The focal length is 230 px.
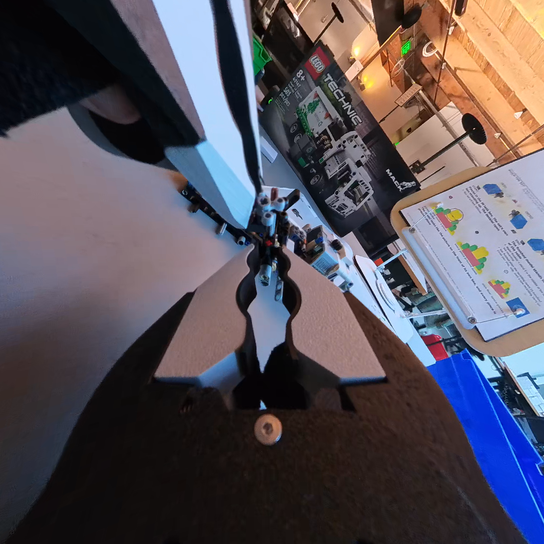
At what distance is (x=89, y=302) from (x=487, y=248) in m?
0.603

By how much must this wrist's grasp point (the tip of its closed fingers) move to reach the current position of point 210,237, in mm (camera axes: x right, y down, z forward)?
(-59, -18, 69)

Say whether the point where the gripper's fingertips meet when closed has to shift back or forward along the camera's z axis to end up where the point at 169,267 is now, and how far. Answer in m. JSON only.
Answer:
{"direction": "forward", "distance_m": 0.020}

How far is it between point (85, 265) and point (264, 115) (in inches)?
21.91

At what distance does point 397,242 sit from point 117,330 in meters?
1.734

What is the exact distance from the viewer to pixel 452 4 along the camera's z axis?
11.971 feet

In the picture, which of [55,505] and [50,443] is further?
[50,443]

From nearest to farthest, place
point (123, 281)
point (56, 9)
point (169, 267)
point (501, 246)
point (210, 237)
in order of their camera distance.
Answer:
point (56, 9)
point (123, 281)
point (169, 267)
point (210, 237)
point (501, 246)

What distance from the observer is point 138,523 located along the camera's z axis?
3.8cm

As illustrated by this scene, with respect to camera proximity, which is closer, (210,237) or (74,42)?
(74,42)

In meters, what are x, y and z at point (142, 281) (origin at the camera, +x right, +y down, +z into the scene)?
(-0.086, 0.006, 0.152)

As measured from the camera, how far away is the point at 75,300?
0.120 meters

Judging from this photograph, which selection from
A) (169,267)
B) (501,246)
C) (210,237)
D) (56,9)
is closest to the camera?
(56,9)

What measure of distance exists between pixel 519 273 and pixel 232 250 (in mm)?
526

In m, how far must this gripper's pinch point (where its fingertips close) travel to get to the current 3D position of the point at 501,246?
0.519

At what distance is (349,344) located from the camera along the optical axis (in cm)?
7.3

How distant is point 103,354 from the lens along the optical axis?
4.63 inches

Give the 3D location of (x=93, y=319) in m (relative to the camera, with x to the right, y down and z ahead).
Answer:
(-0.095, 0.025, 0.122)

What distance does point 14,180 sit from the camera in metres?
0.127

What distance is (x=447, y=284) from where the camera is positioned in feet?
1.367

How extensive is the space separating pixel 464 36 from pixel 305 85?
6707mm

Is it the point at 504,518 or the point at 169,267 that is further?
the point at 169,267

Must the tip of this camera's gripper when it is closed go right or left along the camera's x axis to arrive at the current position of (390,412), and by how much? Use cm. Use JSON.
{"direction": "right", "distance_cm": 3.0}

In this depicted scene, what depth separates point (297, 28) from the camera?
124.9cm

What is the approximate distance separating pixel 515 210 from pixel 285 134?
0.495 m

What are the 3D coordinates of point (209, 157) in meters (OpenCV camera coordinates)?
(-0.019, -0.035, 0.070)

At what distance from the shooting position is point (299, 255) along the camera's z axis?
0.263 metres
